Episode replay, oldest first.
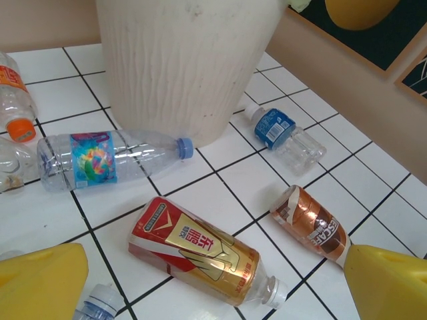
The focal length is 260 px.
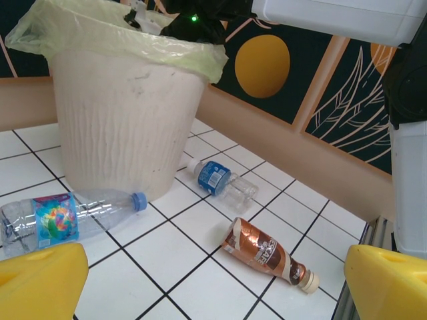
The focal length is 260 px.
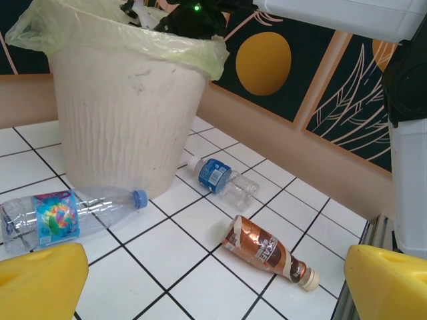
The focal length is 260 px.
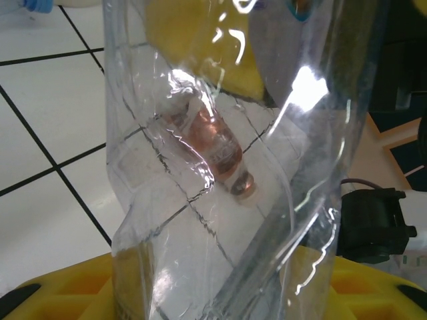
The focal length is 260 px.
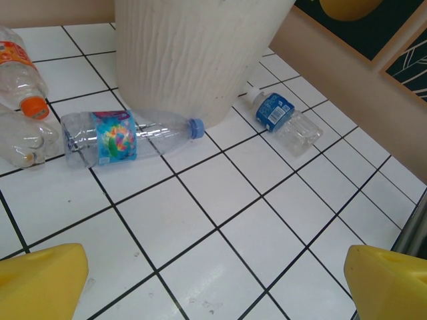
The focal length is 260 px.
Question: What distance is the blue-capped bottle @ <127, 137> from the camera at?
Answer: 33.0 centimetres

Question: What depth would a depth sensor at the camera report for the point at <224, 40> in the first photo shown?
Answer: 28.5 centimetres

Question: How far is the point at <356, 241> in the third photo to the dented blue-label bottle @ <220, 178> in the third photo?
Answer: 32.9 centimetres

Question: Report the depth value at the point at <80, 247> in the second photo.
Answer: 9.2 centimetres

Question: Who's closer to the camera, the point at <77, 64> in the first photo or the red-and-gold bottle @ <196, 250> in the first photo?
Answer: the red-and-gold bottle @ <196, 250> in the first photo

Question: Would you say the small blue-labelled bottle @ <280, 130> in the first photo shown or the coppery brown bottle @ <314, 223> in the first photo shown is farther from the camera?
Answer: the small blue-labelled bottle

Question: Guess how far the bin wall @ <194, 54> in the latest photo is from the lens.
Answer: 32.9 centimetres

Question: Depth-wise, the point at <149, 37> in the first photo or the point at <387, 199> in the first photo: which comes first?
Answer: the point at <149, 37> in the first photo

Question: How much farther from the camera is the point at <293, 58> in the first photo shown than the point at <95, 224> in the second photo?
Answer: 36.1 centimetres

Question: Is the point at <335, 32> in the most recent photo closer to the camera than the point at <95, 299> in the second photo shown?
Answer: nope

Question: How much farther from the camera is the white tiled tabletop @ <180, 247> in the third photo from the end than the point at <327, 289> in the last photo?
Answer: 7.1 centimetres

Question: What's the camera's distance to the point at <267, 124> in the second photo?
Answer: 81.3 centimetres

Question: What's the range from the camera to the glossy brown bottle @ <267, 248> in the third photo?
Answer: 41.0 centimetres

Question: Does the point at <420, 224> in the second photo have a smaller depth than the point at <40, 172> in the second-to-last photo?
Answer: nope

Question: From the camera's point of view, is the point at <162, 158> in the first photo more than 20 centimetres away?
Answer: yep

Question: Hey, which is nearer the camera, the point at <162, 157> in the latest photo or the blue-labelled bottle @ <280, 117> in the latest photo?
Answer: the point at <162, 157> in the latest photo

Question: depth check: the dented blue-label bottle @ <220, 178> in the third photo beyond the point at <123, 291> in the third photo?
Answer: yep

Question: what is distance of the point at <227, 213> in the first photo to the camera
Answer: 38.5 centimetres

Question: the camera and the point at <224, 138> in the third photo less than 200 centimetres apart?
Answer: yep

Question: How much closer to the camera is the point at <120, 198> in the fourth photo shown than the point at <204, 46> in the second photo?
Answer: 10.2 centimetres

